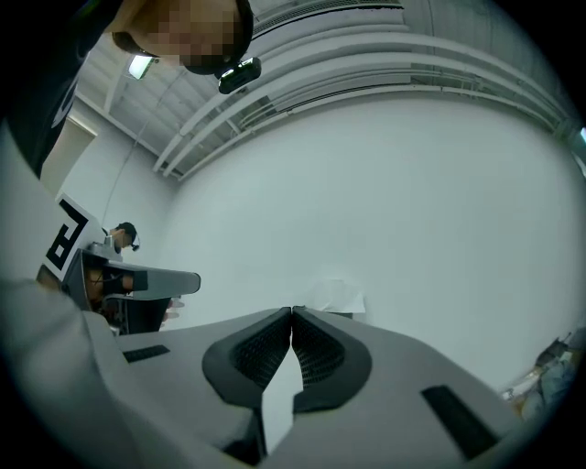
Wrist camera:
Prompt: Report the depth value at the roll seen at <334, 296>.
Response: Close to 445 mm.

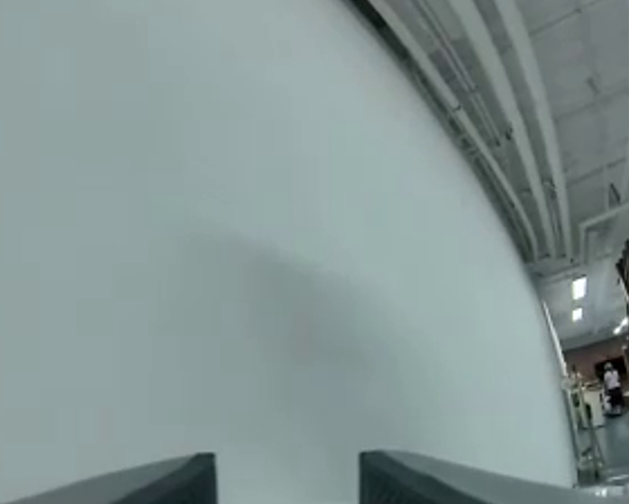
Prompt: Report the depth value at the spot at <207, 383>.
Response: Close to 158 mm.

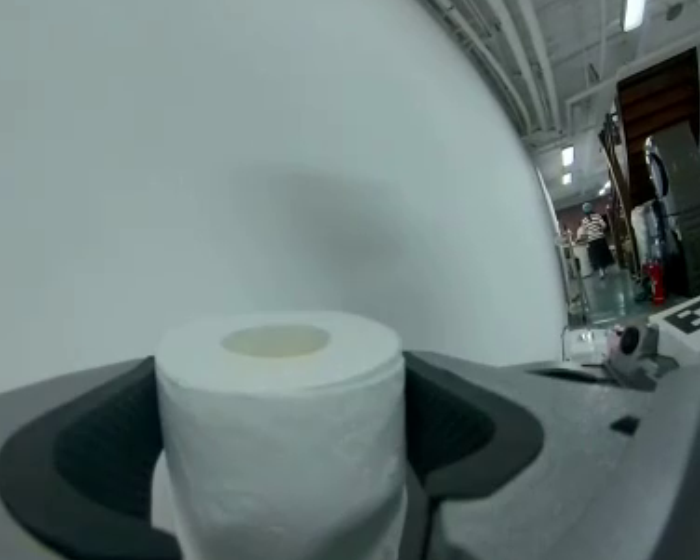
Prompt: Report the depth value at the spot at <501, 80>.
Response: Close to 1934 mm.

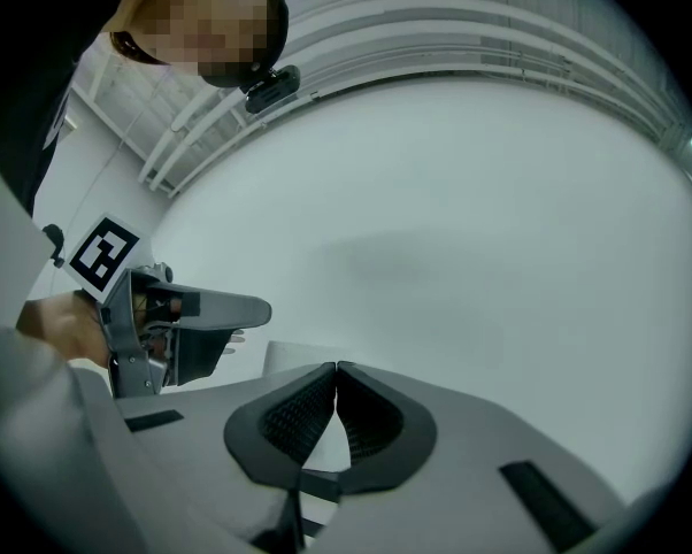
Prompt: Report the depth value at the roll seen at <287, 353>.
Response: Close to 227 mm.

